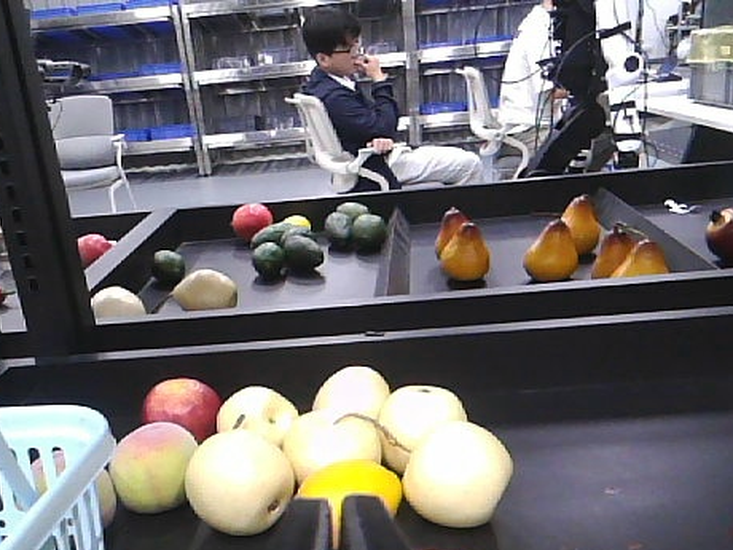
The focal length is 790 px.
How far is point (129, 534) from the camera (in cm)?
64.8
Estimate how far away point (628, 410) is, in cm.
76.8
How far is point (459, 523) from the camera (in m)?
0.593
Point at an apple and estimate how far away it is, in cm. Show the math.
Pixel: (239, 479)
Opposite edges: (209, 523), (268, 440)
Size in pixels = √((268 − 209)² + (523 − 440)²) = 102 px
Physical size ≈ 7.8 cm
Distance from the camera = focal length × physical size ÷ size in pixels = 790 × 7.8 ÷ 102 = 60.4 cm
